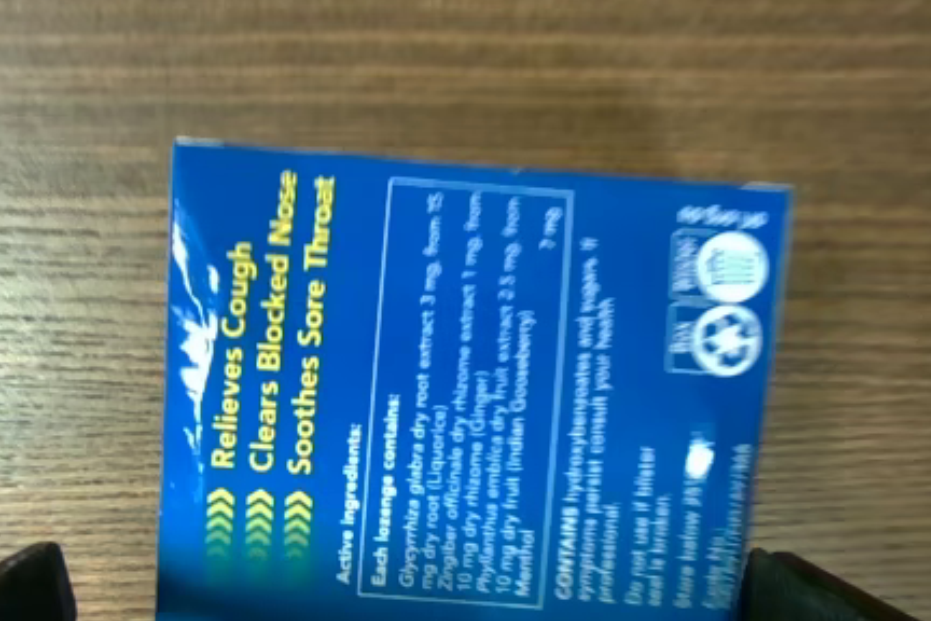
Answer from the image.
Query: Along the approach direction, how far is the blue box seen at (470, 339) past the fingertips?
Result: Looks like 0.4 inches.
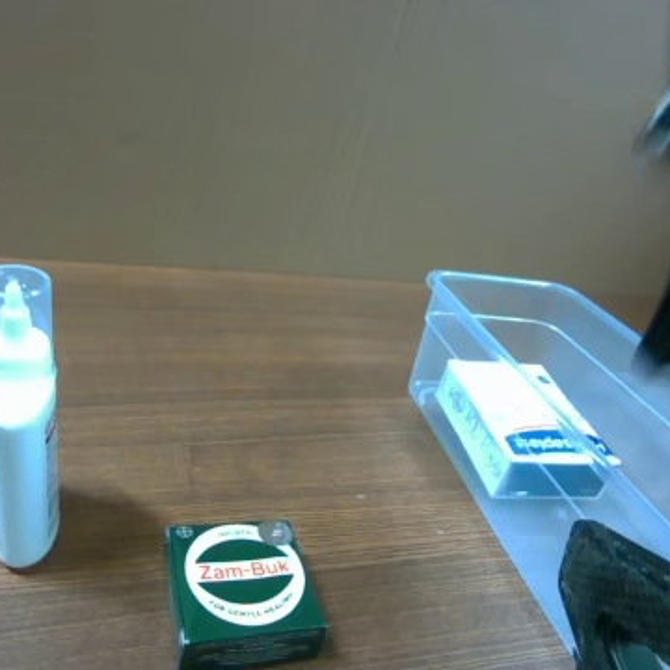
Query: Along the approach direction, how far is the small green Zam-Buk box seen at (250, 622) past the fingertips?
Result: Looks like 4.2 inches.
